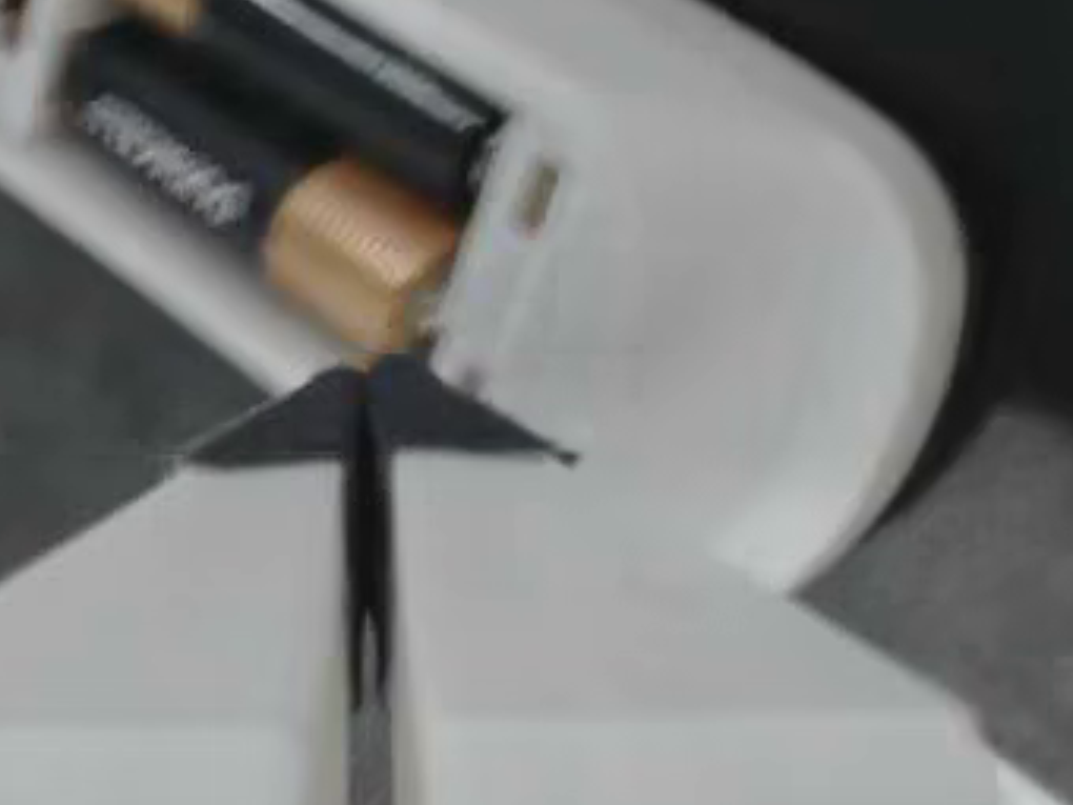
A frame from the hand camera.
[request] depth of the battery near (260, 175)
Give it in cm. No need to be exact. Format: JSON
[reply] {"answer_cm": 18}
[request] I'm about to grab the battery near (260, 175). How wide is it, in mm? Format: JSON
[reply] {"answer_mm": 13}
